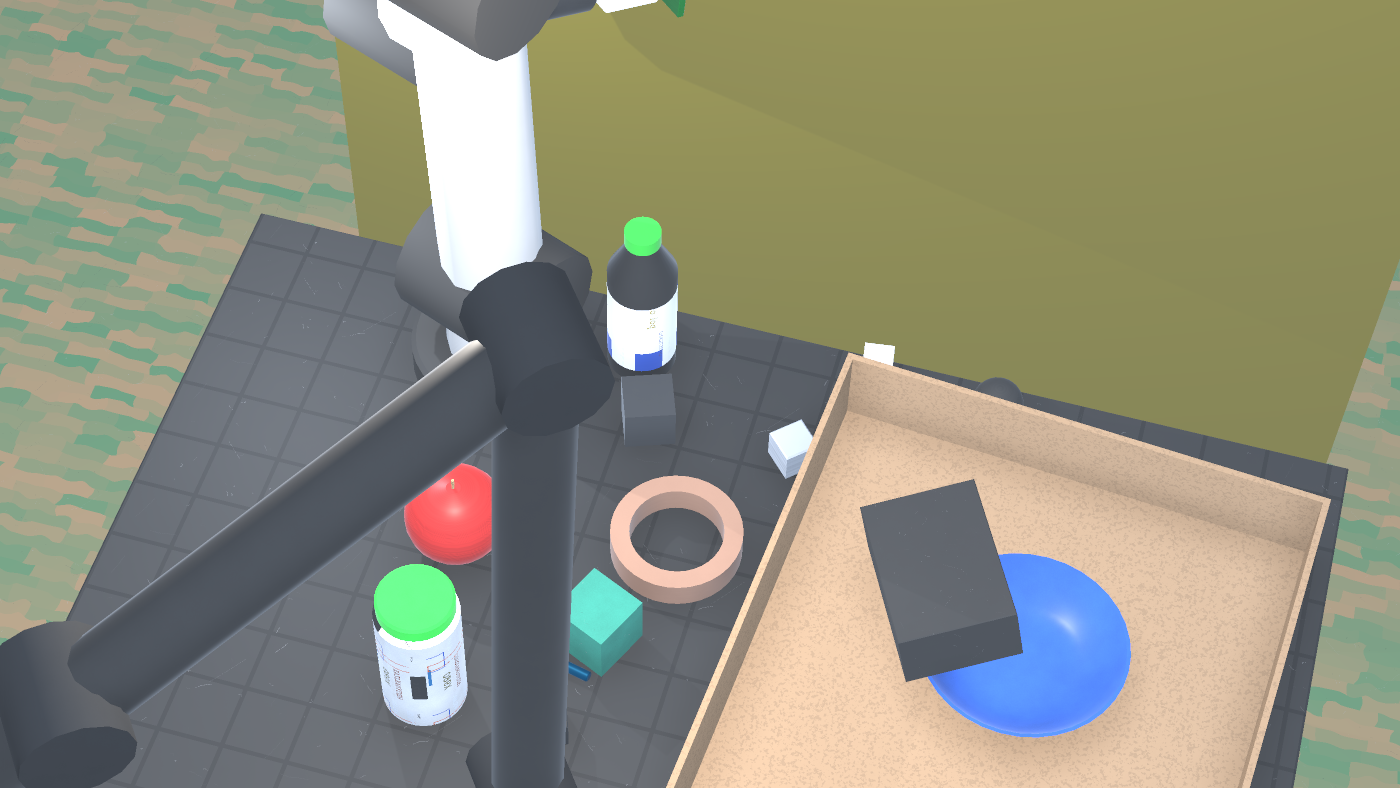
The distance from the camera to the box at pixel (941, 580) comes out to 2.1 metres.
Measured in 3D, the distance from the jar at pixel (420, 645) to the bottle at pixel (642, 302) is 0.4 metres.
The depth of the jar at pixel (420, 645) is 2.1 metres.
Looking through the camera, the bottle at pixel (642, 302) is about 2.3 metres away.
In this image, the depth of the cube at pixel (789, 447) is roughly 2.3 metres.
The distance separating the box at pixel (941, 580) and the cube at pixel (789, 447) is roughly 0.2 metres.
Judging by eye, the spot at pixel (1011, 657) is 2.2 metres from the camera.
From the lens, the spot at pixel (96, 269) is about 3.2 metres away.
